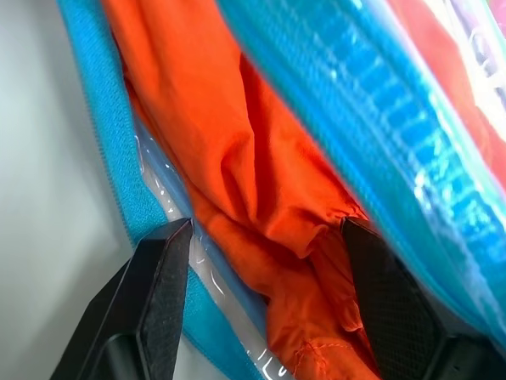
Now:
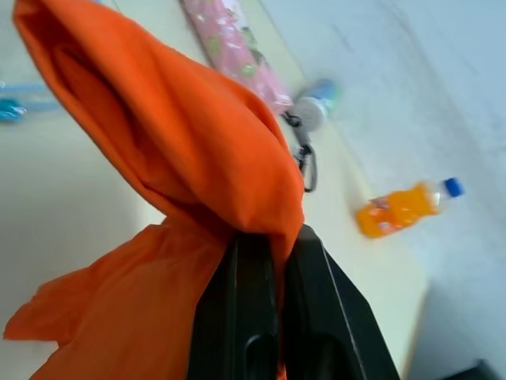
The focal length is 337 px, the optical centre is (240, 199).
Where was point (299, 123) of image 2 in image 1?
out of view
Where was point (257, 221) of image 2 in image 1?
moved
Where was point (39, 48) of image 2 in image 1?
moved
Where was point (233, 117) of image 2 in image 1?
moved
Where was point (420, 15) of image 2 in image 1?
out of view
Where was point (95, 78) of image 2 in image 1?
moved
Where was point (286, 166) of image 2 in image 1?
moved
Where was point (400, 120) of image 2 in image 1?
out of view
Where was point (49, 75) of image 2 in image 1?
moved
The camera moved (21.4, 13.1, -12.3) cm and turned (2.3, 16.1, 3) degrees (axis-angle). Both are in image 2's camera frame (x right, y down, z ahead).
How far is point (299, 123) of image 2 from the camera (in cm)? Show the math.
Match in image 1: out of view, so can't triangulate
Depth ≈ 57.1 cm
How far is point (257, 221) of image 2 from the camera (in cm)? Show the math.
Match in image 1: it moved, so can't triangulate
Depth ≈ 7.2 cm
